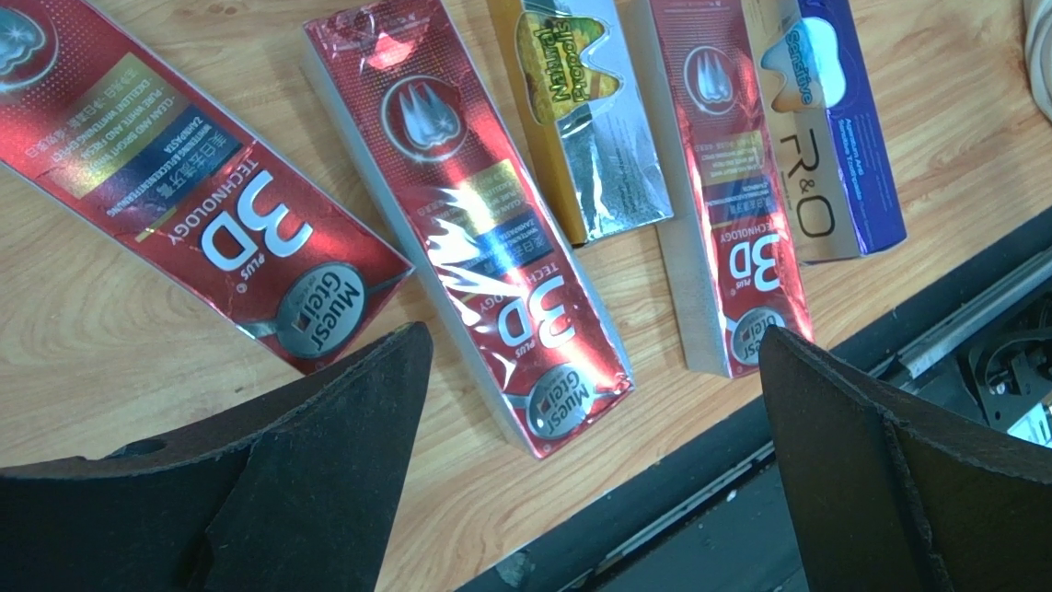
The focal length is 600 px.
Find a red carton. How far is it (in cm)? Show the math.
Position in the image: (121, 139)
Edges: (102, 230), (208, 98)
Size in pixels = sqrt((208 - 102)^2 + (230 - 98)^2) = 169 px
Actual size ≈ 5.5 cm
Distance = focal length * actual size / size in pixels = 600 * 5.5 / 169 = 19.5 cm
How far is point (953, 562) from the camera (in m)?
0.070
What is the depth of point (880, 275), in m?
0.394
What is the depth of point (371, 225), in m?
0.261
